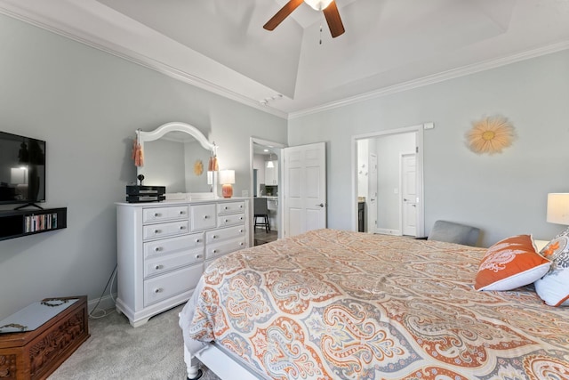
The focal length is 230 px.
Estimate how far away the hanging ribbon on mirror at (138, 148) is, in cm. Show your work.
Opposite edges: (138, 130), (137, 167)
Physical size: about 39.4 cm
Size in pixels = sqrt((138 - 137)^2 + (167 - 130)^2) = 37 px
Distance = focal length * physical size / size in pixels = 230 * 39.4 / 37 = 244.9 cm
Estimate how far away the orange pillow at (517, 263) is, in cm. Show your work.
Opposite edges: (473, 287), (550, 261)
Physical size: about 37.4 cm
Size in pixels = sqrt((550 - 473)^2 + (287 - 261)^2) = 81 px
Distance = focal length * physical size / size in pixels = 230 * 37.4 / 81 = 106.2 cm
